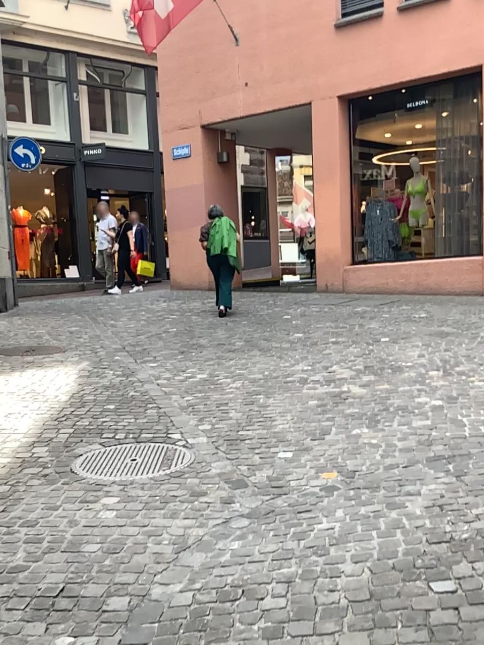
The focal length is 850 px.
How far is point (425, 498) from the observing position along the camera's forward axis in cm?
393

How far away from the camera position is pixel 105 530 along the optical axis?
155 inches

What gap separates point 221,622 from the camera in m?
2.98

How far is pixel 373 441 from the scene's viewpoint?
4.94m

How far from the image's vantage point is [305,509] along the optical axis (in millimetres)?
3991

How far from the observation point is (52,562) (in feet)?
11.8

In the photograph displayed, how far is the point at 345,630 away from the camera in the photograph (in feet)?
9.20

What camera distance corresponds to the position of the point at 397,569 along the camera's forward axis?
3200 millimetres
